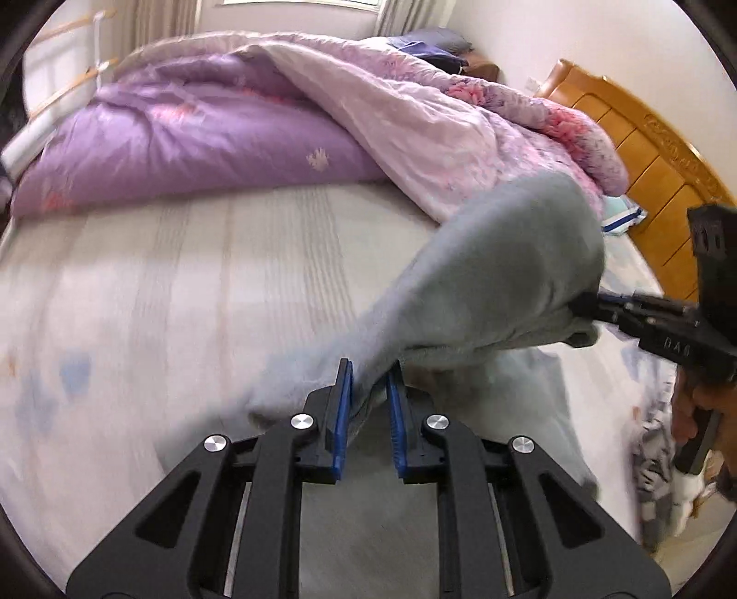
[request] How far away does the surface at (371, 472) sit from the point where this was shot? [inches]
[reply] 8.1 in
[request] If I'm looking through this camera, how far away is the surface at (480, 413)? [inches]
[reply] 10.2 in
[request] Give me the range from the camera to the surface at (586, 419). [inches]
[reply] 11.1 in
